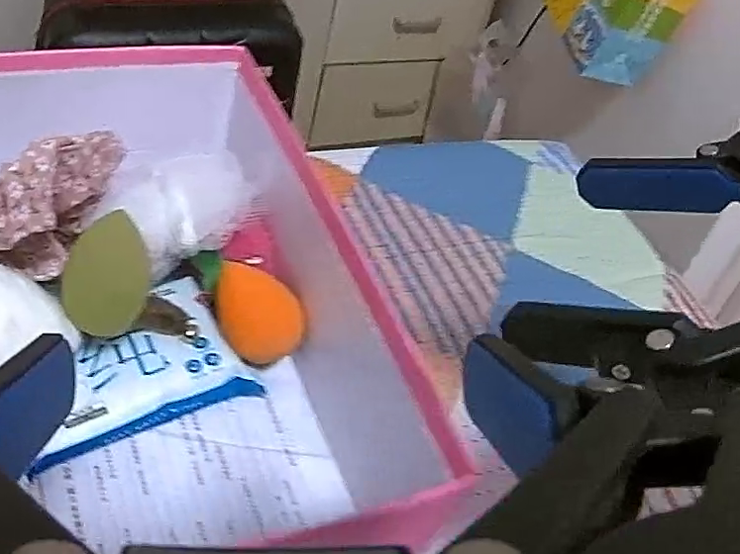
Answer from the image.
Q1. When the pink floral cloth at (18, 221) is moved to the orange sponge at (261, 320), does it go right or left in the photo?
A: right
B: left
A1. A: right

Q2. Fingers open to 3 centimetres. Is the orange sponge at (261, 320) too wide for them?
A: No
B: Yes
A2. B: Yes

Q3. To reach the pink floral cloth at (18, 221), which vertical direction in the picture must the orange sponge at (261, 320) travel?
A: down
B: up
A3. B: up

